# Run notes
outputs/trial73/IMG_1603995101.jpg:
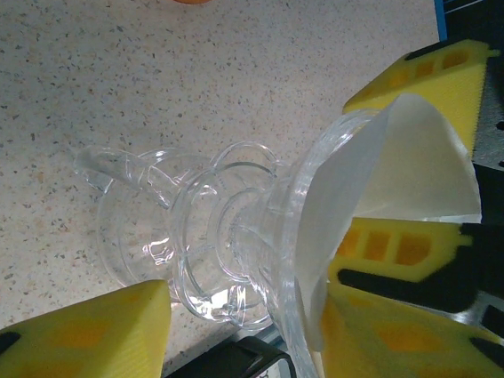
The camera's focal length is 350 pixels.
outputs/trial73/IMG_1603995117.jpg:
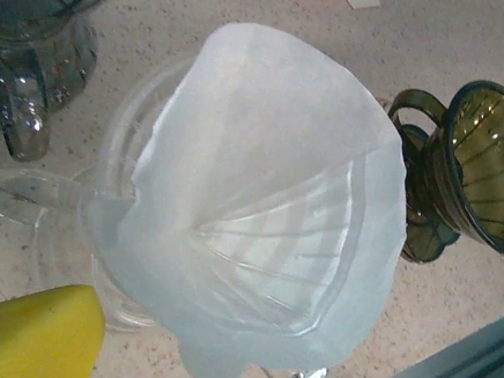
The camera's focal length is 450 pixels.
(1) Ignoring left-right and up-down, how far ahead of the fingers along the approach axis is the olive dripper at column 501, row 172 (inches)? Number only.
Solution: 7.8
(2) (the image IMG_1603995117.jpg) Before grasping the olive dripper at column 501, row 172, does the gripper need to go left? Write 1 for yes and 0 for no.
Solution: 0
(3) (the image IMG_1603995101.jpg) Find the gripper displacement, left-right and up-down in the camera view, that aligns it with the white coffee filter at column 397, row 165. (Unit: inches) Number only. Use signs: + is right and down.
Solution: [2.5, -0.5]
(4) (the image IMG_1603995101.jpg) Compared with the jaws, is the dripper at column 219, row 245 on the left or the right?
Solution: left
